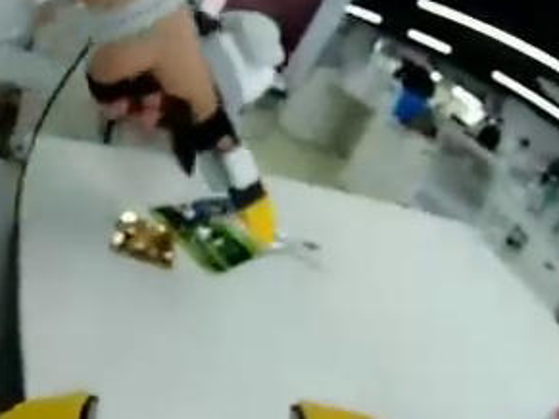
1. As seen in the photo, which lies farther from the camera: the gold packet at pixel column 141, row 239 or point column 185, row 408?
gold packet at pixel column 141, row 239
2. How far back from the lens is the sachet at pixel column 214, row 241 (cm)? Number only.
44.0
3. Checking: how far is point column 360, row 271 from my camera right now (cm)? Number only.
55.7
4. What is the distance between the camera and point column 152, row 58 (cm)? Number only.
24.7
5. If you measured from the camera, would point column 392, row 418 or point column 373, row 172 be closer?
point column 392, row 418
6. How far is point column 185, row 408 located from the gold packet at pixel column 141, row 239 (cm)? Number only.
18.4
